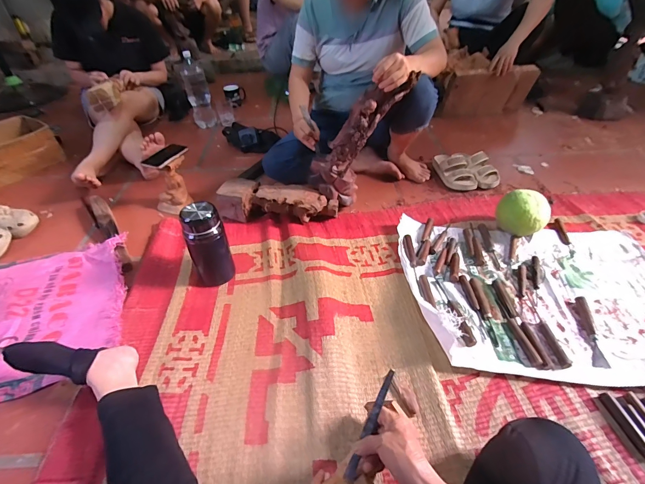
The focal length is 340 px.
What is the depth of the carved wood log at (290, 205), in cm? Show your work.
Edge pixels: (253, 193), (337, 213)
True size ≈ 27.9 cm
Apparent size = √((337 − 253)² + (213 − 193)²) = 86 px
Distance from the camera = focal length × true size ÷ apparent size = 340 × 27.9 ÷ 86 = 110.3 cm
